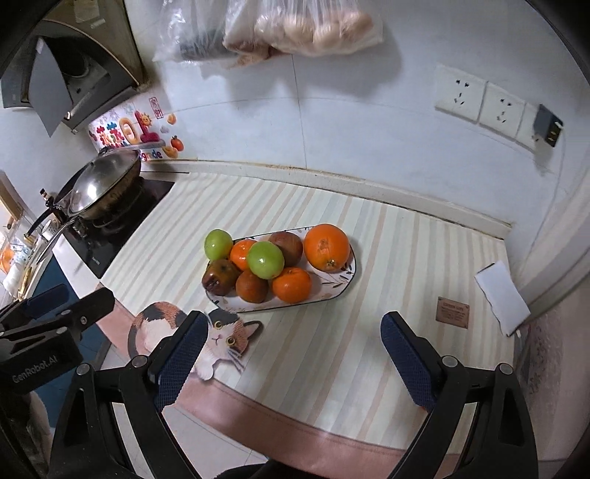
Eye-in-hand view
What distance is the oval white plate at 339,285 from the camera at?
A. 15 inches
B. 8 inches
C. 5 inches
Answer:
A. 15 inches
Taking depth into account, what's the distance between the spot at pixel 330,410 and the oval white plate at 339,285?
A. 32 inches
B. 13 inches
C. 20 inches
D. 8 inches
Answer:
D. 8 inches
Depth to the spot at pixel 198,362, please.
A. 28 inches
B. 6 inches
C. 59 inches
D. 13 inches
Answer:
D. 13 inches
